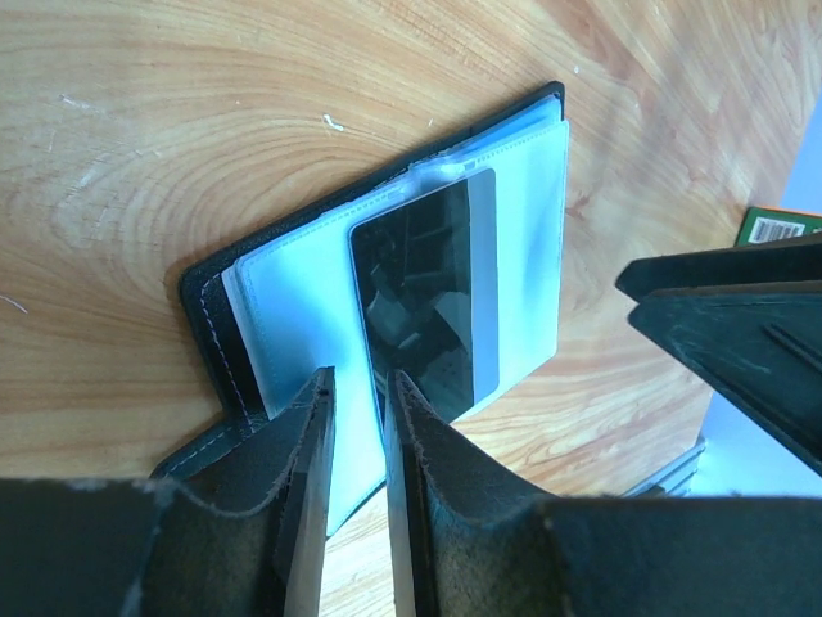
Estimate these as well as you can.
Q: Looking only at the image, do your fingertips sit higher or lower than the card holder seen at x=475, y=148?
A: lower
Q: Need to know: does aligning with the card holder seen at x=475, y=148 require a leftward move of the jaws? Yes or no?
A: no
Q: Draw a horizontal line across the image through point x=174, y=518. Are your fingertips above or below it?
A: above
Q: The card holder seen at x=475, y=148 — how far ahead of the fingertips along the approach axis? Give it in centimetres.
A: 6.2 centimetres
